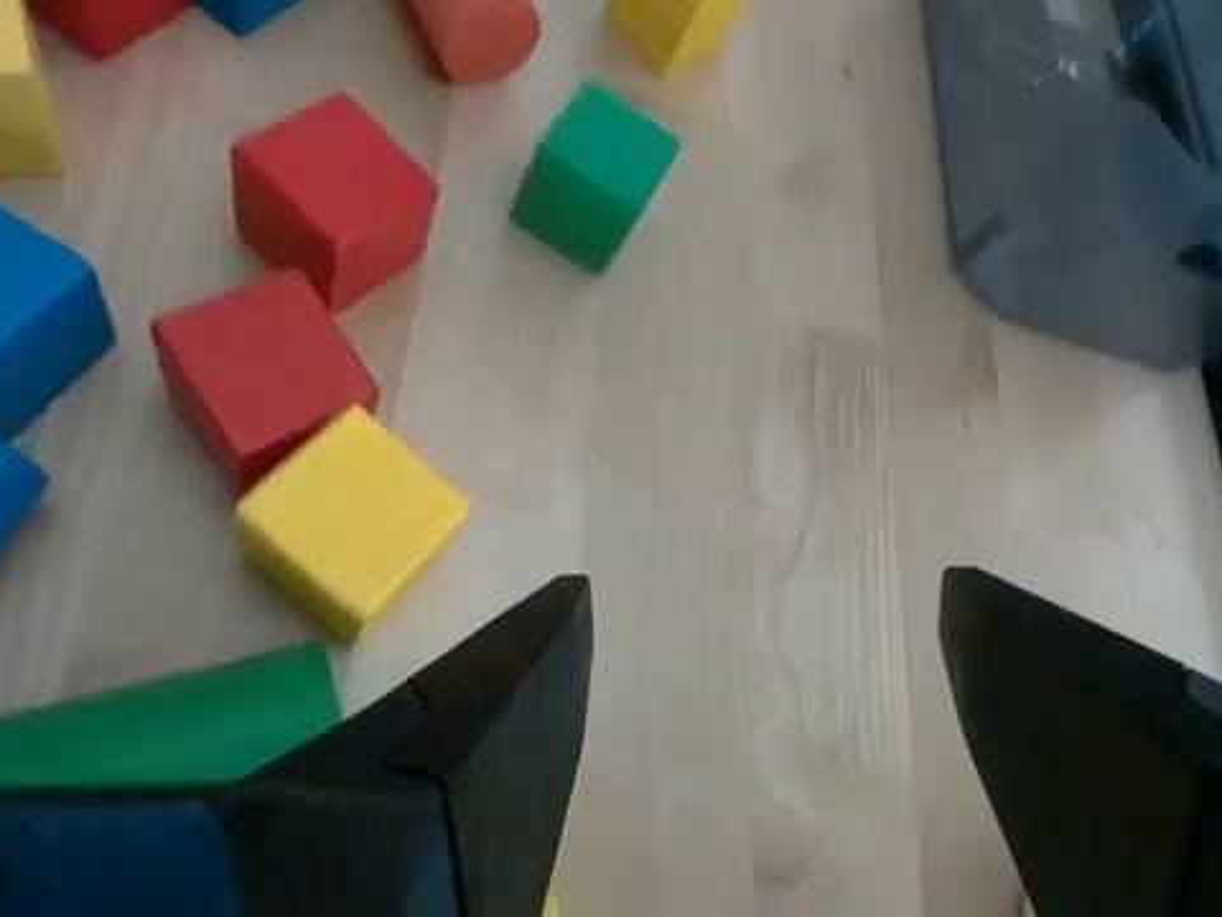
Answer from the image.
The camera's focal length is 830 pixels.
With equal real widths, which would appear narrower in the image: the green cube at 599,169 or the green bar?
Answer:
the green cube
With columns numbered from the right edge, is the column shift that would bring the yellow cube at 355,518 to the centre negative or positive?
Answer:
negative
To grab the yellow cube at 355,518 from the side while staying clear of the green bar, approach from its left or right side, camera's view?
Answer:
right
Scanning this photo from top to bottom, which do you reach first, the green cube at 599,169 or the green bar?
Answer:
the green cube
A hand reaching in from which edge of the photo is more likely to knock the green bar, right or left?
Answer:
left
If an editor dragged the two together until they overlapped, respecting occlusion by depth, which of the green bar or the green cube at 599,169 would get covered?
Answer:
the green cube
